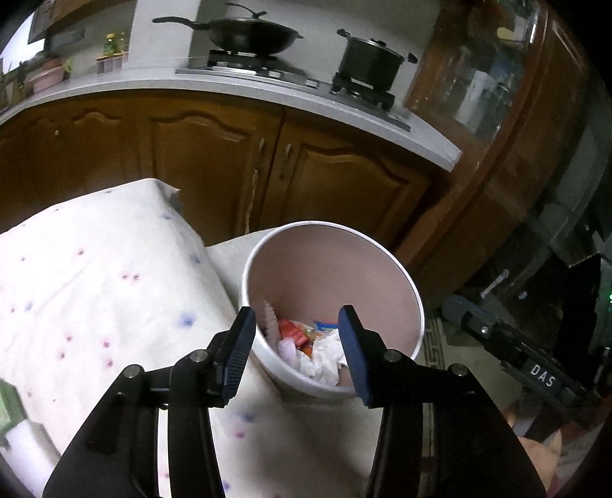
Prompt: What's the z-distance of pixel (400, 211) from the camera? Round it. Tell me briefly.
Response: Seen from the camera, pixel (400, 211) lies at a depth of 67cm.

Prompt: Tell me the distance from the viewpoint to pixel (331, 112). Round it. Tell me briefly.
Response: From the lens, pixel (331, 112) is about 47cm away.

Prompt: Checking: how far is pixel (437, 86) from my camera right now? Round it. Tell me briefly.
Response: The range from the camera to pixel (437, 86) is 66cm.

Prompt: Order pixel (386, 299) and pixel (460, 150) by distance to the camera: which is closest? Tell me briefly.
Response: Between pixel (386, 299) and pixel (460, 150), the one that comes first in depth is pixel (386, 299).

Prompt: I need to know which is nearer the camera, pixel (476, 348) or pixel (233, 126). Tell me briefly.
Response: Between pixel (476, 348) and pixel (233, 126), the one closer to the camera is pixel (233, 126).

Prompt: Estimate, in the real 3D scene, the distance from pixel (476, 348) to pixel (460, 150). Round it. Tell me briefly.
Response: Straight-line distance, pixel (476, 348) to pixel (460, 150): 128cm.

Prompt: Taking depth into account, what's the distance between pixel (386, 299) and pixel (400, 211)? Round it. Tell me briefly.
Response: The distance of pixel (386, 299) from pixel (400, 211) is about 47cm.

